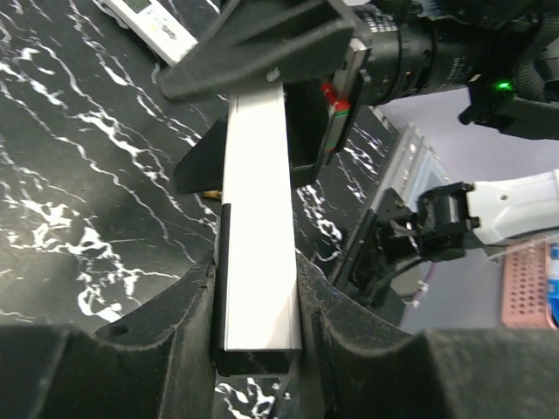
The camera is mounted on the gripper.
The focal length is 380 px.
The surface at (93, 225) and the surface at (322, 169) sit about 32.2 cm from each other.
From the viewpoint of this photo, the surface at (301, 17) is 16.5 cm away.
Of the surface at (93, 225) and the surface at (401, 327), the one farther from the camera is the surface at (401, 327).
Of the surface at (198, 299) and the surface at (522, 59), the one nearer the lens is the surface at (198, 299).
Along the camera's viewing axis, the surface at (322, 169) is 54.4 cm out.
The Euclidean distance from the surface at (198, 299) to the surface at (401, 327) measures 51.4 cm.
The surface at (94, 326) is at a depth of 30.1 cm.
